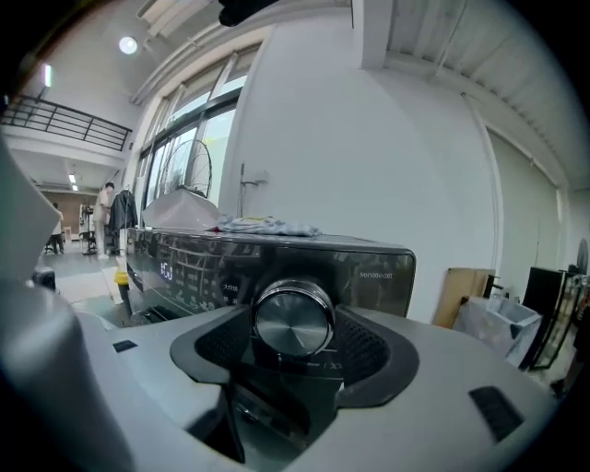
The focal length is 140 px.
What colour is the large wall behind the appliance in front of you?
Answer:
The wall is white.
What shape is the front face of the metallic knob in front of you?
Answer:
Round, like a circle.
Distance of the dial located at (293,322) relative to the point at (302,180)?
Answer:
Measured point to point, the point at (302,180) and the dial located at (293,322) are 86.2 centimeters apart.
Of the point at (191,218) and the dial located at (293,322), which sits deeper in the scene?
Answer:
Comparing the point at (191,218) with the dial located at (293,322), the object at greater depth is the point at (191,218).
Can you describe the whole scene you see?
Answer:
I'm close to a dark appliance panel with a shiny metallic knob and a lit display, and some cloth lies on top of the appliance. Behind it is a bright indoor space with tall windows and a pale wall. People are in the background on the left, and a bin with a clear liner is on the right.
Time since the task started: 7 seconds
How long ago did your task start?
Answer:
7 seconds ago
Please tell me the depth of the point at (218,134) as seen from the camera.
Answer:
The distance from the camera to the point at (218,134) is 135.4 centimeters.
